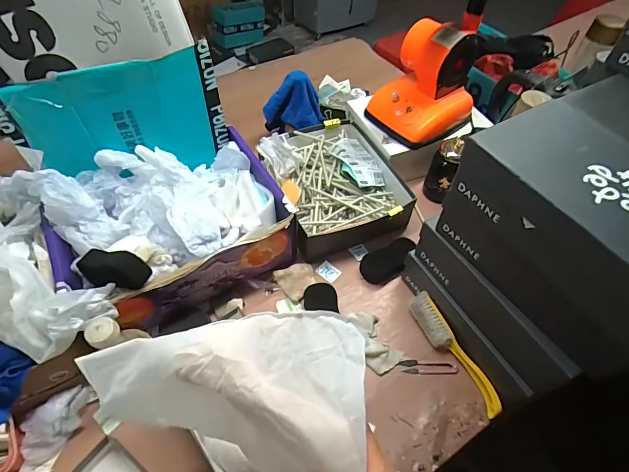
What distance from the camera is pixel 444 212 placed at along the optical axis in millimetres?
590

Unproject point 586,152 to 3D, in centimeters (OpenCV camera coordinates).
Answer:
(32.0, -9.8, 44.7)

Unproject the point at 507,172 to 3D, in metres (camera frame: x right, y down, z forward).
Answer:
(0.225, -0.074, 0.444)

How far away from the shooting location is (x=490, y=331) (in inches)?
23.65

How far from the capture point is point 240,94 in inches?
48.13

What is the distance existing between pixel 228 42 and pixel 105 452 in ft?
8.017

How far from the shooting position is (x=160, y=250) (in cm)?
66.0

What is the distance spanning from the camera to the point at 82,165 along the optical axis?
28.45 inches

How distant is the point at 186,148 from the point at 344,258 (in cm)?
40.7

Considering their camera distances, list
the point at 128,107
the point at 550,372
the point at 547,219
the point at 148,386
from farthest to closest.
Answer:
the point at 128,107
the point at 550,372
the point at 547,219
the point at 148,386

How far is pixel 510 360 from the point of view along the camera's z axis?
0.583 m

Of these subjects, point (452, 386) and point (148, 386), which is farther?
point (452, 386)

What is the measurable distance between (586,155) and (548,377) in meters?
0.302

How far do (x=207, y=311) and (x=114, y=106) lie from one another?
40.5 cm

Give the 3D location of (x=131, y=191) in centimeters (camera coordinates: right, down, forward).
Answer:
(-34.8, -8.5, 72.7)

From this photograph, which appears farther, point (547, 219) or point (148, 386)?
point (547, 219)

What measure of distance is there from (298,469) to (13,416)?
1.665 ft

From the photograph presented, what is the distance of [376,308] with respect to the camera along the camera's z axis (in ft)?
2.447

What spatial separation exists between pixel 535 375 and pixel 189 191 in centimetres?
62.9

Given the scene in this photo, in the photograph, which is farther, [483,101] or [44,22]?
[483,101]

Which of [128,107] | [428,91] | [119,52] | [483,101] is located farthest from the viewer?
[483,101]

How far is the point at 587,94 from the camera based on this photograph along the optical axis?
0.567 m

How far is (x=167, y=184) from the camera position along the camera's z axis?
748 mm
